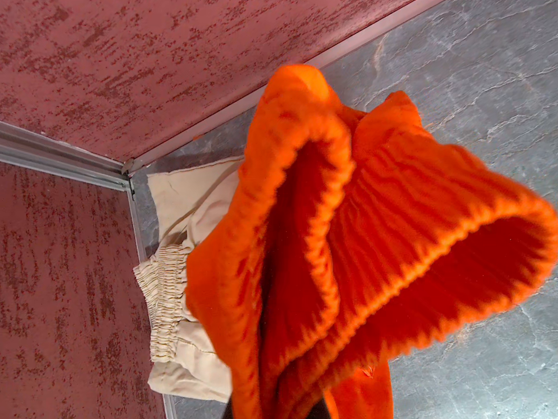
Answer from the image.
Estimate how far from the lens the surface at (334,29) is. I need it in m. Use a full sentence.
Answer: The surface at (334,29) has a depth from the camera of 0.374 m.
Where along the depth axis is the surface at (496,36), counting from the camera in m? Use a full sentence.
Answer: The surface at (496,36) lies at roughly 0.318 m from the camera.
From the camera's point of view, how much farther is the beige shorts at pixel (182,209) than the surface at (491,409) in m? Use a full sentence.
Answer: The beige shorts at pixel (182,209) is more remote from the camera than the surface at (491,409) by 0.132 m.
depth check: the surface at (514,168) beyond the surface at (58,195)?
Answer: no
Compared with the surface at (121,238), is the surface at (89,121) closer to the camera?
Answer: yes
